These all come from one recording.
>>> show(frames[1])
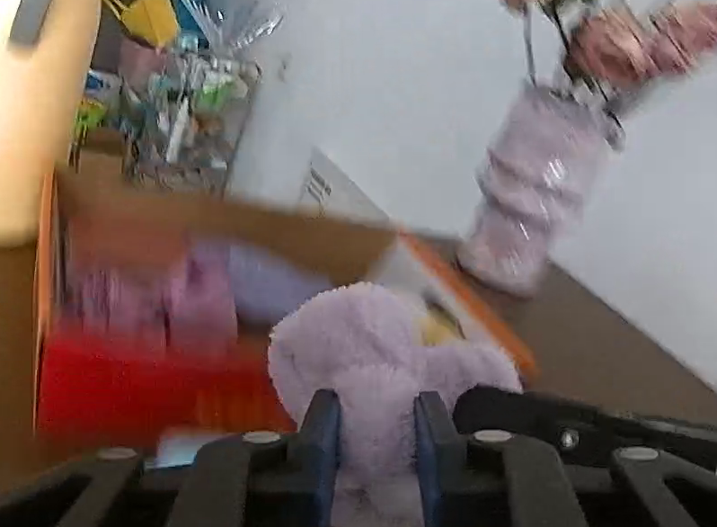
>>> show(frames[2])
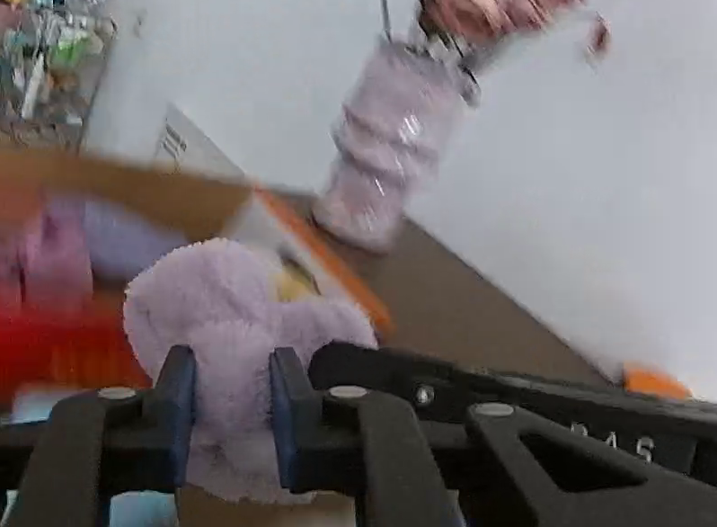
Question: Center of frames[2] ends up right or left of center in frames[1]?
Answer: Right.

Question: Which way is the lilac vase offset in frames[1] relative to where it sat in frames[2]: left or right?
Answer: Right.

